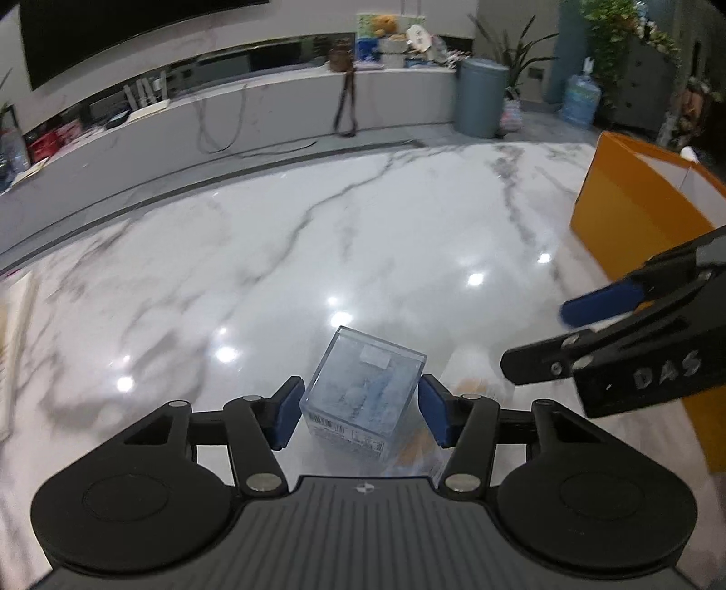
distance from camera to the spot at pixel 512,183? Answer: 14.7 in.
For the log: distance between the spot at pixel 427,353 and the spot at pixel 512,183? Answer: 11.0 in.
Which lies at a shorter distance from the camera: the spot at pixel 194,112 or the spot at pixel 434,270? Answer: The spot at pixel 434,270.
